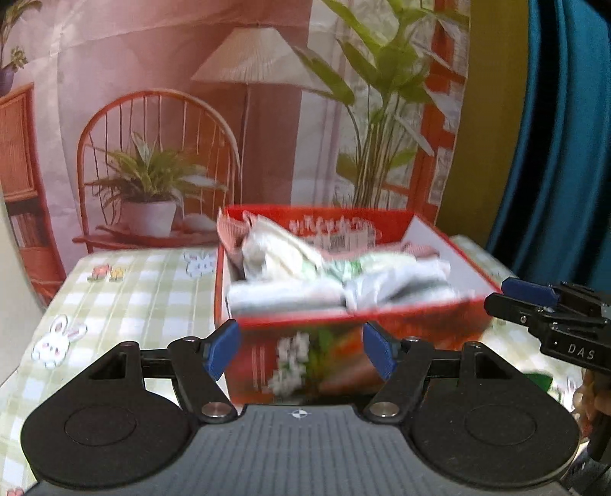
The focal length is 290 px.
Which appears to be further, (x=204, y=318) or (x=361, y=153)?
(x=361, y=153)

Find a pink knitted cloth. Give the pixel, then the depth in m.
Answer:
(229,229), 0.304 m

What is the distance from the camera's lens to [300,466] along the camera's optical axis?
42 millimetres

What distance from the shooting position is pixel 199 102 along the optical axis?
1.564 ft

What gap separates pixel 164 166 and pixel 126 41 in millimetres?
299

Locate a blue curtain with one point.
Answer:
(565, 153)

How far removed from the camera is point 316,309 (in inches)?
9.79

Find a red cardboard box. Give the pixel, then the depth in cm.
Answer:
(355, 319), 22.0 cm

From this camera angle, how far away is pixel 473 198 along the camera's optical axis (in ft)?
2.214

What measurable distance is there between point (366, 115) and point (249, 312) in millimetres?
486

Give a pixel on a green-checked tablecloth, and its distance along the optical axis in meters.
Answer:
(145, 290), 0.401 meters

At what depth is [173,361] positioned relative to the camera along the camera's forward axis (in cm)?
7.9

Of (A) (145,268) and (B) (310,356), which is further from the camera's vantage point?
(A) (145,268)

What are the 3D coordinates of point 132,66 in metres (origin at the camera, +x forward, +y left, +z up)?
(0.403, 0.331, 0.368)

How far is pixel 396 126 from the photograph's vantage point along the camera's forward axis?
21.69 inches

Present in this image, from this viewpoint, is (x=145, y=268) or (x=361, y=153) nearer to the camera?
(x=145, y=268)

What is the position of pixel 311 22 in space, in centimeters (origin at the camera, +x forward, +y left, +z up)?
(41.8, -2.2, 44.1)

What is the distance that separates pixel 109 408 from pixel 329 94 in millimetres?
583

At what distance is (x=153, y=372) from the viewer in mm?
81

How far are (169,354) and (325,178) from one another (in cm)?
55.5

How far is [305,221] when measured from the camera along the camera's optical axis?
0.412 meters
